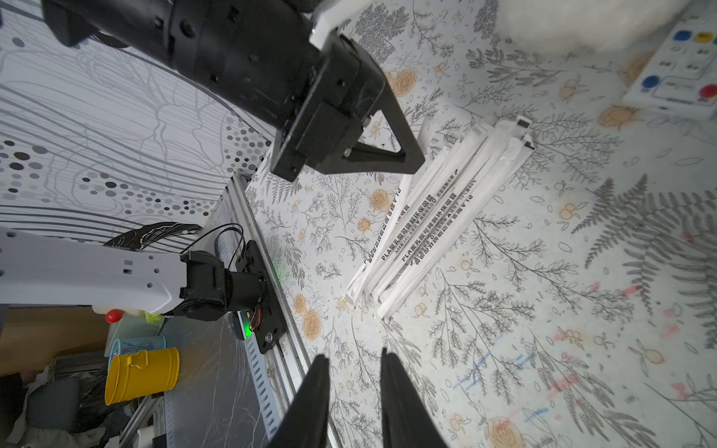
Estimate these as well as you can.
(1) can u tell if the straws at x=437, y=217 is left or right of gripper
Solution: I'm going with right.
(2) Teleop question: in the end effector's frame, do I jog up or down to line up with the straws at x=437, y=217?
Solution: It's down in the gripper's frame.
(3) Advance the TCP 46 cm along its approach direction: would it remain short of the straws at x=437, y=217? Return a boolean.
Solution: False
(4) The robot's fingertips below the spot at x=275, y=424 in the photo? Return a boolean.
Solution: False.
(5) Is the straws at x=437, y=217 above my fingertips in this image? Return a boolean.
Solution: True.
